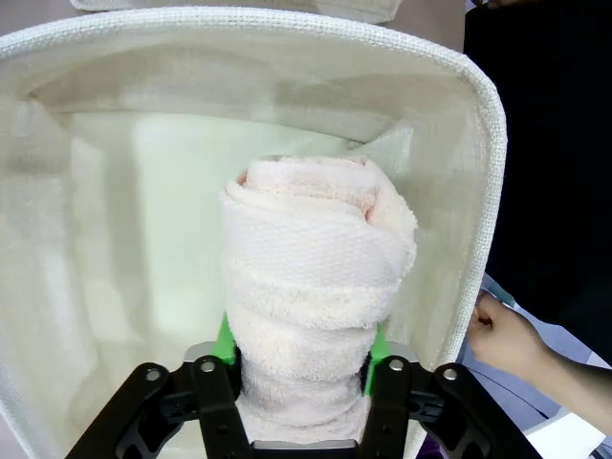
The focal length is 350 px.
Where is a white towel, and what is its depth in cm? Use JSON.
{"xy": [319, 251], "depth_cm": 9.5}
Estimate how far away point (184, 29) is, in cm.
8.5
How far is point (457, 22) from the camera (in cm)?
21.4
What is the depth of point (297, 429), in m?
0.117
